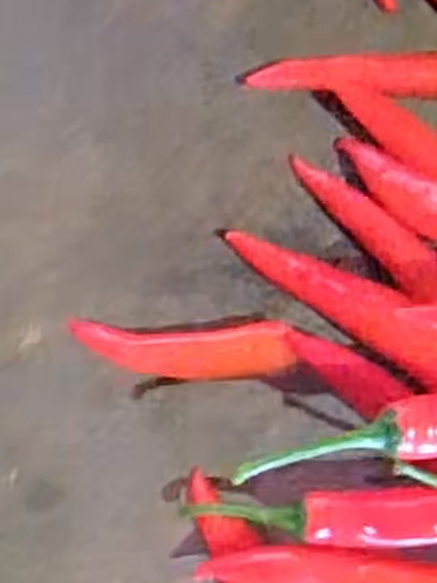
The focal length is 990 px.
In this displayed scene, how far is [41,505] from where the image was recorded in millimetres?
364

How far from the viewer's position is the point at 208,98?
0.388 m

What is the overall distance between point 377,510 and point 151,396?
9.1 centimetres

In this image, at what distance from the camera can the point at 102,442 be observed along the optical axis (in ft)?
1.207

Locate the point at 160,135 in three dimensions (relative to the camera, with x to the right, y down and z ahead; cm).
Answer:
(-2.3, -6.2, 38.8)

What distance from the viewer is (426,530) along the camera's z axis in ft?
1.079

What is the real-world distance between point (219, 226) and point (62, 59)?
94 millimetres

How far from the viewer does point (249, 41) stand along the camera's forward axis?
0.391 m

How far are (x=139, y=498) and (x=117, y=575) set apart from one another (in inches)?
1.04

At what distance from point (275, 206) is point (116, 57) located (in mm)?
90

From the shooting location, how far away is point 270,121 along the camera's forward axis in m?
0.384

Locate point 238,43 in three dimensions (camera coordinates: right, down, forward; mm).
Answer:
(8, -100, 391)

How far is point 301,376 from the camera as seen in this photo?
366 mm

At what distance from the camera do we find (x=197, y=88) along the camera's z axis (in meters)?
0.389

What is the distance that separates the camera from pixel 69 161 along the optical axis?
388 mm

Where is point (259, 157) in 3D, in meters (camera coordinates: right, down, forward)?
(0.016, -0.052, 0.383)

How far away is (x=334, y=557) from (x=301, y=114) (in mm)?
161

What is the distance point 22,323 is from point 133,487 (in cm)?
7.2
